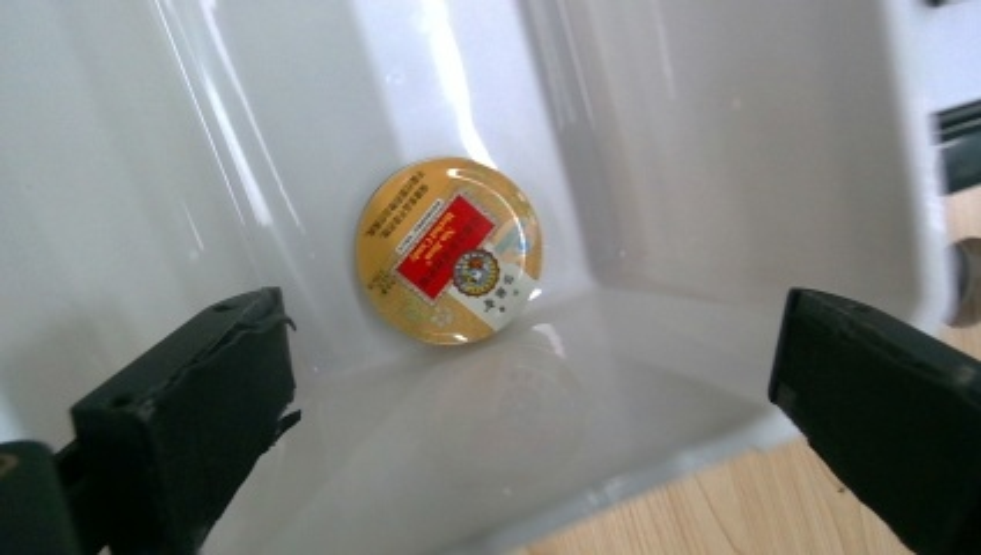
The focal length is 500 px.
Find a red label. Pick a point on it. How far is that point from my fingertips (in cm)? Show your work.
Where the fingertips would meet: pixel (529, 306), depth ≈ 11.2 cm
Red label: pixel (461, 227), depth ≈ 19.9 cm
Forward = object depth - fingertip depth = 19.9 - 11.2 = 8.7 cm
Right of the fingertips ≈ -2.0 cm
Down from the fingertips ≈ -2.6 cm
Distance = sqrt(forward^2 + right^2 + down^2) = sqrt(8.7^2 + (-2.0)^2 + (-2.6)^2) = 9.3 cm
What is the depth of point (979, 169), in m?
0.259
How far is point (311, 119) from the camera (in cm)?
19.7
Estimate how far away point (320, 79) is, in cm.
19.6
